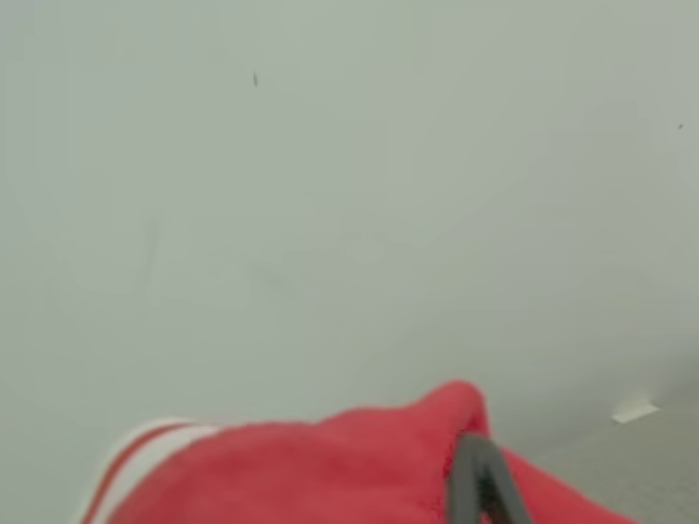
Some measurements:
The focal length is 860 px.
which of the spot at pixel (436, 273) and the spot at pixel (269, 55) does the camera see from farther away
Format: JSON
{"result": "spot at pixel (436, 273)"}
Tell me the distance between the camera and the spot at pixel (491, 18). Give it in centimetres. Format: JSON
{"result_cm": 77.8}
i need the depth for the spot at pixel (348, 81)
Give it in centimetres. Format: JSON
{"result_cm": 71.2}
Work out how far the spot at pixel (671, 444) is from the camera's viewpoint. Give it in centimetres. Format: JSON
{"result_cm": 68.3}
